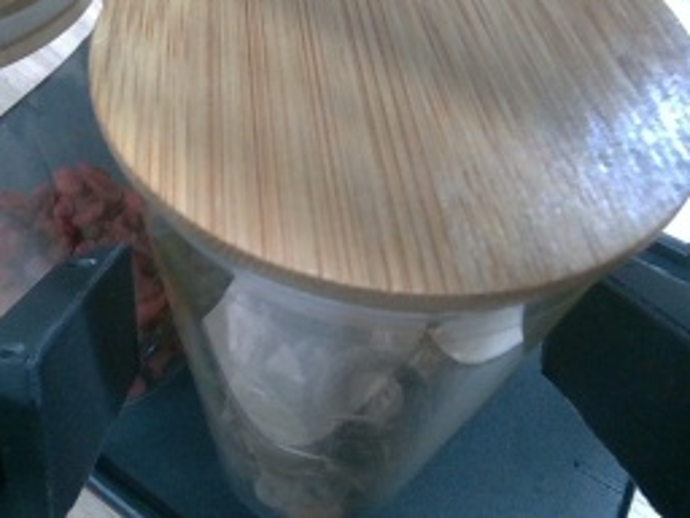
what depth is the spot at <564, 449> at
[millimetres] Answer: Its depth is about 205 millimetres.
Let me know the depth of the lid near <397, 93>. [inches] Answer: The lid near <397, 93> sits about 2.4 inches away.
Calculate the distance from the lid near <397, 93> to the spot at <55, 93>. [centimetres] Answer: Best guess: 6.2 centimetres.
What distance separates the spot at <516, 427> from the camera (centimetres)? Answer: It's about 20.8 centimetres away.
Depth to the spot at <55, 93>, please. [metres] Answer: Estimated at 0.091 metres.
